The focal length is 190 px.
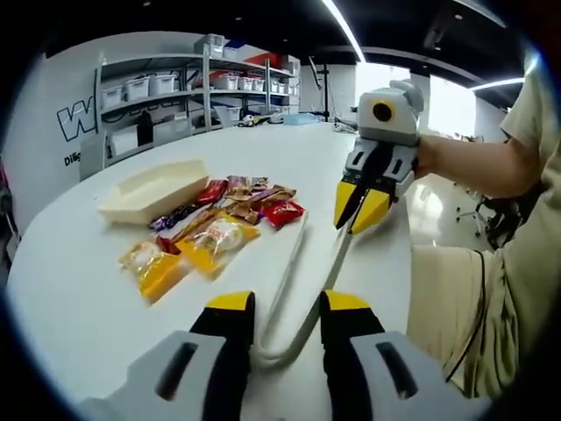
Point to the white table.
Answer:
(79, 308)

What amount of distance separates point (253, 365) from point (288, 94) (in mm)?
4537

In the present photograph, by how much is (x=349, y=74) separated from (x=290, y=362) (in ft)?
19.067

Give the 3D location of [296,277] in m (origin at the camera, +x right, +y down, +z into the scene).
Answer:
(0.010, 0.053, 0.138)

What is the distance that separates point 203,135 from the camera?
0.980 m

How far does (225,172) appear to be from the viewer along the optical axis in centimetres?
35.2

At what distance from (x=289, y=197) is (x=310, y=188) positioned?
5.3cm

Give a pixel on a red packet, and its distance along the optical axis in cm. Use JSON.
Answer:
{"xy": [282, 211], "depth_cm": 19.7}

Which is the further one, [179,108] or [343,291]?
[179,108]

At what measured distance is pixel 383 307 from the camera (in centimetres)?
10.6

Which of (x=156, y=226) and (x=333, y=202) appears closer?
(x=156, y=226)

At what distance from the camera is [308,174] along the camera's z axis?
0.328 metres

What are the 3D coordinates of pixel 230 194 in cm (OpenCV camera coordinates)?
(-7.2, -2.1, 23.6)

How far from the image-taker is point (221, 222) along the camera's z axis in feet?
0.562

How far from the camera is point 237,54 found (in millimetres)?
2150

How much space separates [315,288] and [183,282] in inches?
4.16

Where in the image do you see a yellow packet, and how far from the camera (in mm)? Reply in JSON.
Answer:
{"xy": [218, 239], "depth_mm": 156}

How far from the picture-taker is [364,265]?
0.144 m

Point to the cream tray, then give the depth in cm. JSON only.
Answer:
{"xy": [153, 189], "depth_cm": 28.6}

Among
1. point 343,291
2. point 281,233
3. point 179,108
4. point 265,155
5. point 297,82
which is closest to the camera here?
point 343,291

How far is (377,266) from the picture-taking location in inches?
5.57
